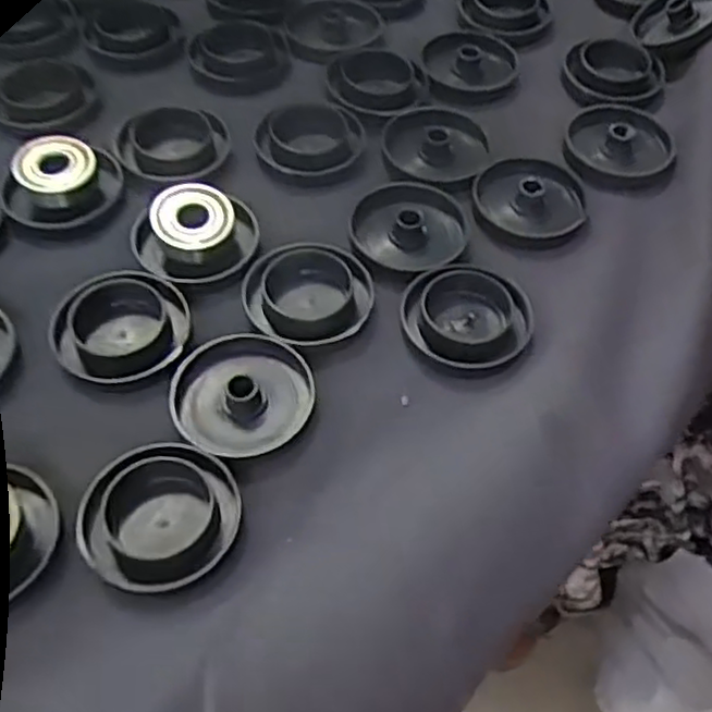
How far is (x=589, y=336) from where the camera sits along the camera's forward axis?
205mm

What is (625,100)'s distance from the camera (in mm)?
254

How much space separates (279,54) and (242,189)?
0.06m

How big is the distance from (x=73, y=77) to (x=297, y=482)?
0.527ft

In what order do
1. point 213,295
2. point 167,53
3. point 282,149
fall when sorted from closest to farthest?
point 213,295
point 282,149
point 167,53

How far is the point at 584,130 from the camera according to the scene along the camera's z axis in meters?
0.25

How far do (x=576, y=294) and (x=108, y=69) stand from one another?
16.9 cm

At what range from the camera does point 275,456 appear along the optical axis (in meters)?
0.18

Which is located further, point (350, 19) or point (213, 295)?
point (350, 19)

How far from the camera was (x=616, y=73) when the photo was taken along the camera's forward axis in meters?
0.26

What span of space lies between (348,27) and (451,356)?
146 mm

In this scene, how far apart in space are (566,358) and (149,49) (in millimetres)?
174

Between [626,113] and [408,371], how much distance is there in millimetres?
122

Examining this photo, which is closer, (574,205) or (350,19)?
(574,205)

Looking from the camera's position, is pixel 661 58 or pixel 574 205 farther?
pixel 661 58

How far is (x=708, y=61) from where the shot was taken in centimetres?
26.0

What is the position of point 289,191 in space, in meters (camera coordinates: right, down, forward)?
(-0.020, -0.048, 0.230)

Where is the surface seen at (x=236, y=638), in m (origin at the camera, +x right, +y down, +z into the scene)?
(-0.024, 0.056, 0.155)

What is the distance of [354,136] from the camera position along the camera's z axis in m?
0.24

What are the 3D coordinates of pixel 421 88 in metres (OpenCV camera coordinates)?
(0.021, -0.087, 0.254)

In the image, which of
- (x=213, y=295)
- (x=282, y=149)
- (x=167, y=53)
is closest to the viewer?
(x=213, y=295)

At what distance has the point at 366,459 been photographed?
182mm

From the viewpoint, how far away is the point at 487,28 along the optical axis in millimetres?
275
